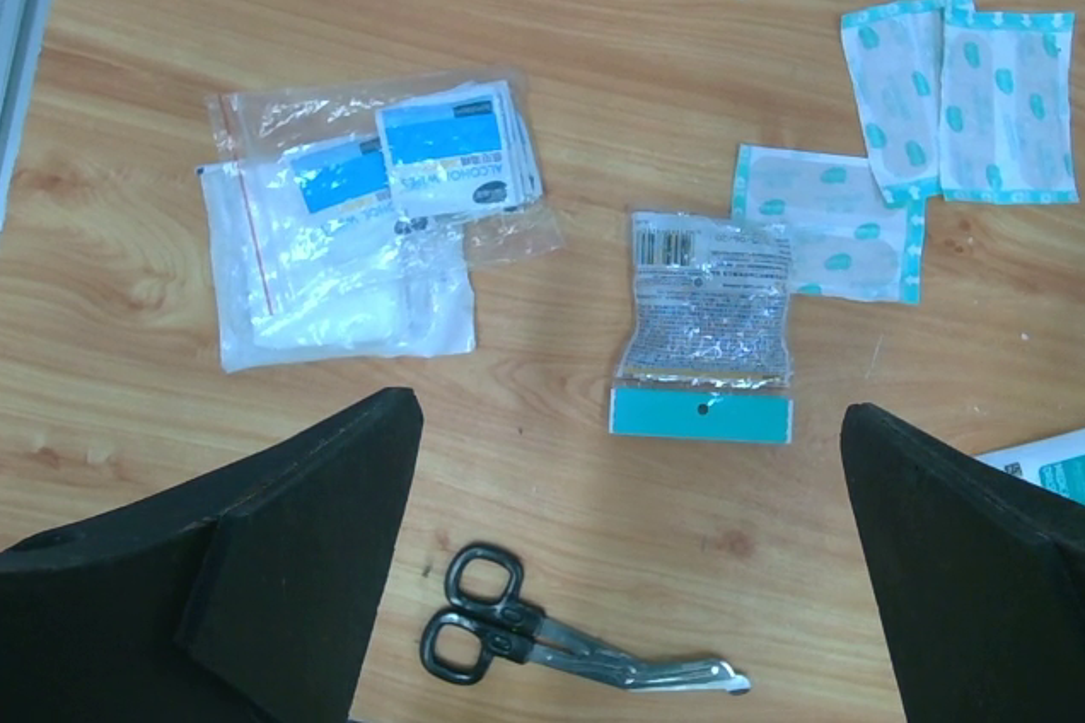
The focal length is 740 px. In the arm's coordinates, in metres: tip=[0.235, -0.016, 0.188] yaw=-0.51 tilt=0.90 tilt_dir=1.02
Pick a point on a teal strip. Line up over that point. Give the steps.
Teal strip: pixel (655, 411)
Going straight down, the gripper lands at: (612, 375)
Error right in the picture ≈ 0.019 m
Error up in the picture ≈ -0.016 m
Picture right, in the arm's axes = (cos(yaw), sin(yaw)) = (cos(-0.51), sin(-0.51)) = (0.873, -0.488)
Picture up, in the arm's axes = (-sin(yaw), cos(yaw)) = (0.488, 0.873)
Move = error right × picture right + error up × picture up = 0.019 × (0.873, -0.488) + (-0.016) × (0.488, 0.873) = (0.009, -0.023) m
Goal = tip + move = (0.235, -0.016) + (0.009, -0.023) = (0.244, -0.039) m
Distance to move = √(0.009² + (-0.023)²) = 0.025 m
Lined up before moving (within 0.02 m)? 0.025 ≥ 0.02, so no
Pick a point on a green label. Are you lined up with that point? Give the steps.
Green label: pixel (1077, 476)
Going straight down, the gripper lands at: (612, 375)
Error right in the picture ≈ 0.212 m
Error up in the picture ≈ -0.043 m
Picture right, in the arm's axes = (cos(yaw), sin(yaw)) = (cos(-0.51), sin(-0.51)) = (0.873, -0.488)
Picture up, in the arm's axes = (-sin(yaw), cos(yaw)) = (0.488, 0.873)
Move = error right × picture right + error up × picture up = 0.212 × (0.873, -0.488) + (-0.043) × (0.488, 0.873) = (0.164, -0.141) m
Goal = tip + move = (0.235, -0.016) + (0.164, -0.141) = (0.399, -0.157) m
Distance to move = √(0.164² + (-0.141)²) = 0.216 m
Lined up (within 0.02 m)? 0.216 ≥ 0.02, so no
